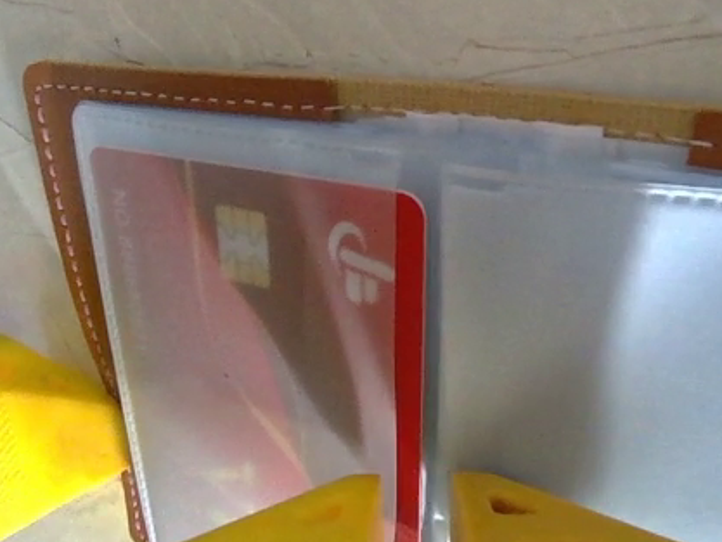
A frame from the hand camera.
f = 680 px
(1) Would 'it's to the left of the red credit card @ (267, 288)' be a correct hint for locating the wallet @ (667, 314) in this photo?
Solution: No
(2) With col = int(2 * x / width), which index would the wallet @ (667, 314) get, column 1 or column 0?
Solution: Column 1
